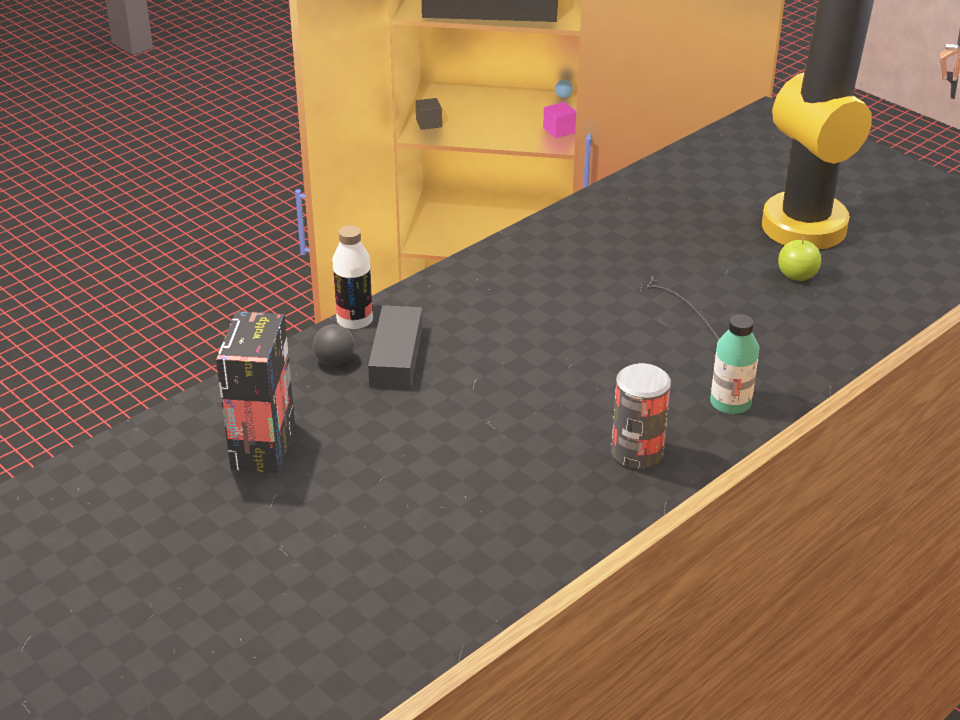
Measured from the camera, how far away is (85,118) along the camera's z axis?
4.384m

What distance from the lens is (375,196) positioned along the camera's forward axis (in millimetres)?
3074

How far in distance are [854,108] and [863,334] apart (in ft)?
1.083

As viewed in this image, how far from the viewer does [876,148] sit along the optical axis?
2.499 m

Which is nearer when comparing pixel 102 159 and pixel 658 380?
pixel 658 380

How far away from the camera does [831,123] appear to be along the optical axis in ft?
6.936

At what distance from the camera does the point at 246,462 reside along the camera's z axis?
5.995ft

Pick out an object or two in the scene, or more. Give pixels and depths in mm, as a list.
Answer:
- ball (333,345): 1972 mm
- can (640,416): 1785 mm

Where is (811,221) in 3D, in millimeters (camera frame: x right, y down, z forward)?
(505, -211, 2240)

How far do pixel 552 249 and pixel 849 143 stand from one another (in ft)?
1.523

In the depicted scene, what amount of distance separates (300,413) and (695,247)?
69.4cm

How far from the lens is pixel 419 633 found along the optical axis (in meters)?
1.622

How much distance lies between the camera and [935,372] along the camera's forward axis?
5.998 ft

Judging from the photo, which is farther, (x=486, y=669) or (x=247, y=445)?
(x=247, y=445)

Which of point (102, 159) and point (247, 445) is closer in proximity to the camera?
point (247, 445)

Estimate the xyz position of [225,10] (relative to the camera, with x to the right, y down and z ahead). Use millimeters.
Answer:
(-866, -1190, 5008)

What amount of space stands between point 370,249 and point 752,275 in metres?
1.127

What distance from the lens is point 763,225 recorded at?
2283mm
